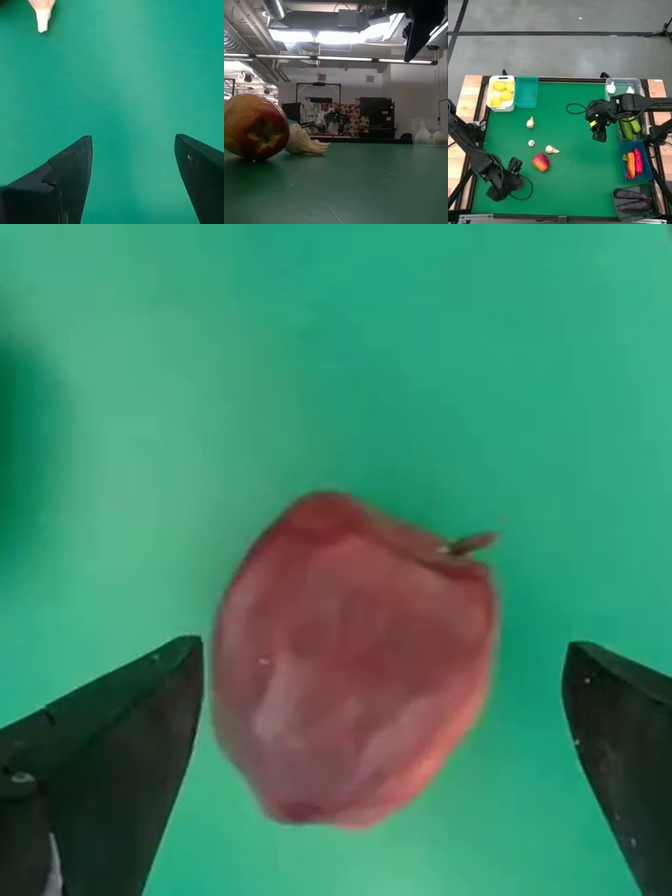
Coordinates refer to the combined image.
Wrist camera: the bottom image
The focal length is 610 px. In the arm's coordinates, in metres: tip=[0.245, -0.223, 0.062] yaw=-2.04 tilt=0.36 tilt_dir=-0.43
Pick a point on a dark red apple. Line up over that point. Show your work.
Dark red apple: at (355, 658)
Going straight down, the gripper lands at: (377, 660)
Gap right in the picture ~ -0.005 m
Gap up in the picture ~ 0.001 m
Picture right, in the arm's axes = (cos(yaw), sin(yaw)) = (cos(-2.04), sin(-2.04)) = (-0.452, -0.892)
Picture up, in the arm's axes = (-sin(yaw), cos(yaw)) = (0.892, -0.452)
Move = gap right * picture right + gap up * picture up = -0.005 * (-0.452, -0.892) + 0.001 * (0.892, -0.452) = (0.003, 0.004) m
Target = tip + move = (0.245, -0.223) + (0.003, 0.004) = (0.248, -0.219) m
Length of the move = sqrt(0.003**2 + 0.004**2) = 0.005 m
Lined up before moving (within 0.02 m)? 0.005 < 0.02, so yes
